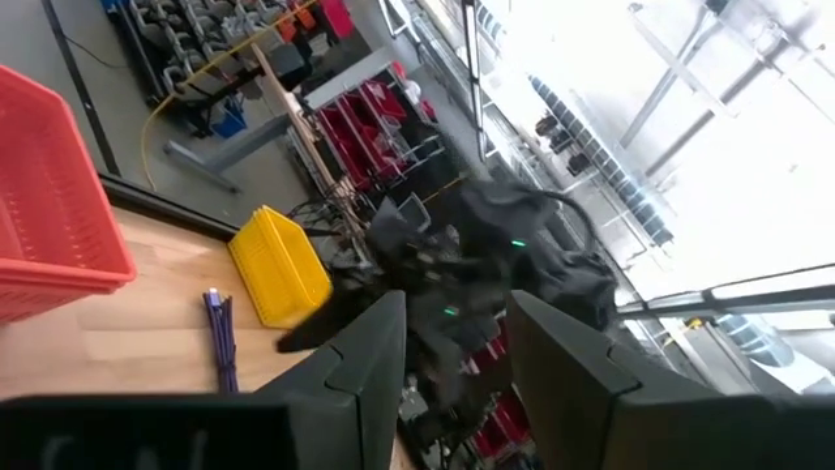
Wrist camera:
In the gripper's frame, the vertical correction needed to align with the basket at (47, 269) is 0.028m down.
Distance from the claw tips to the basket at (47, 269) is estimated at 0.214m.
